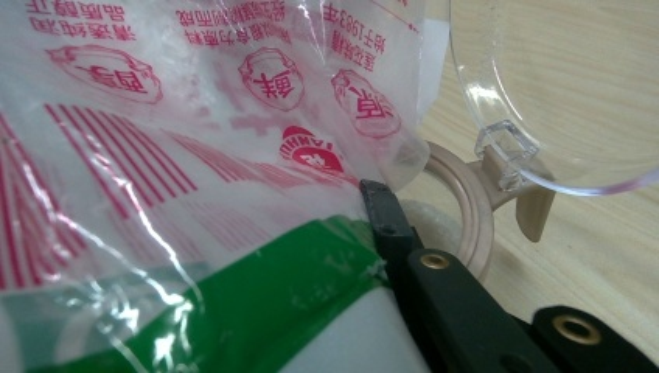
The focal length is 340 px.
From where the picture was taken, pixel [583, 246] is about 7.1 inches away.
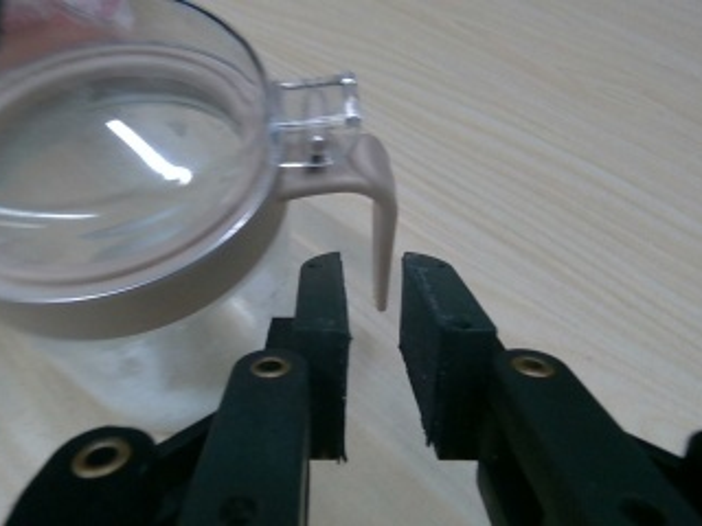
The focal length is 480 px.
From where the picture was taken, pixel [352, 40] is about 11.2 inches away.
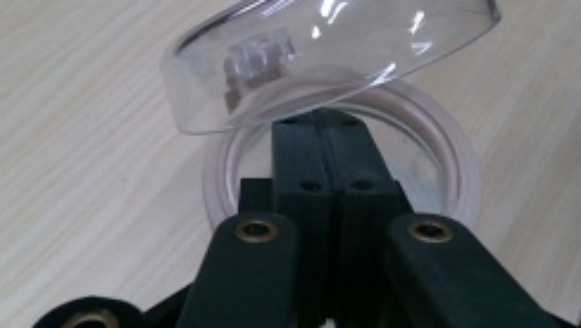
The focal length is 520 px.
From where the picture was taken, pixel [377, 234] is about 3.2 inches away.
